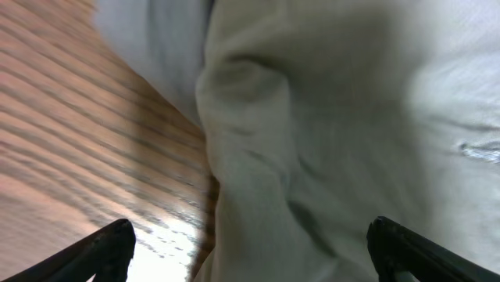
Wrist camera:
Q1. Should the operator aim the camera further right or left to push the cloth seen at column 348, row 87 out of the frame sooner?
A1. left

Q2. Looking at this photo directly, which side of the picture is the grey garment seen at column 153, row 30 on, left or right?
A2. left

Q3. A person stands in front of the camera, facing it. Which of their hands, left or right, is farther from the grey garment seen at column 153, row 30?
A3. left

